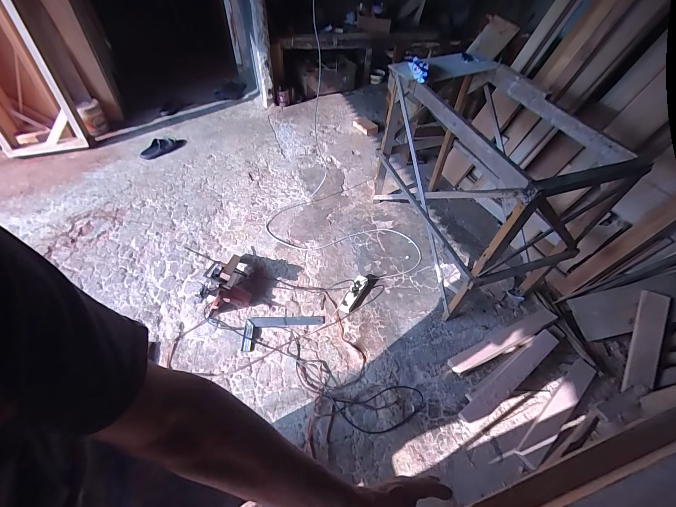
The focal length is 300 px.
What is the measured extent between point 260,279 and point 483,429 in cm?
116.9

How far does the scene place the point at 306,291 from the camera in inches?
58.89

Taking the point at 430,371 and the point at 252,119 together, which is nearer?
the point at 430,371

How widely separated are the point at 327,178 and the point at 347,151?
38.3 centimetres

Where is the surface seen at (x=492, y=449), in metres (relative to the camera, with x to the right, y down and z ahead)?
(0.563, 0.714, 1.093)

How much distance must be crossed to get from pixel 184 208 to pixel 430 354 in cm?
160.4

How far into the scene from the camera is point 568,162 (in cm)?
162.1

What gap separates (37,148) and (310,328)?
230.7 cm

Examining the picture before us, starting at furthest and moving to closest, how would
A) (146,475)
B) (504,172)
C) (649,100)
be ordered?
(649,100)
(504,172)
(146,475)

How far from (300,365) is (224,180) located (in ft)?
4.445

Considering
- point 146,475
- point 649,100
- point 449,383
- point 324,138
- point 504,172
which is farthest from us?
point 324,138

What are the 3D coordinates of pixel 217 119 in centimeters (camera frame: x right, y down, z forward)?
(-102.5, -114.3, 255.1)

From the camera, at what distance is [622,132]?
1.404m

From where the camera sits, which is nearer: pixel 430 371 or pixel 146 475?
pixel 146 475

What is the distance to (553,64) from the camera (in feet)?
5.352

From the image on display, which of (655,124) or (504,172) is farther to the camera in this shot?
(655,124)

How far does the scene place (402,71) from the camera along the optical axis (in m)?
1.250

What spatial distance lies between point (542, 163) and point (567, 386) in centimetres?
116.5

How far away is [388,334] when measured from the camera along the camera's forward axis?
4.507ft

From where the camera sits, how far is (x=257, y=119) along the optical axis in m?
2.514

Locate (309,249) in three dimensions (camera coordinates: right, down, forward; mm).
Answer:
(-159, -22, 1666)

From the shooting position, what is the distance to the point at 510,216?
887mm

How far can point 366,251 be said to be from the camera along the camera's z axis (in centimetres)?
167.8
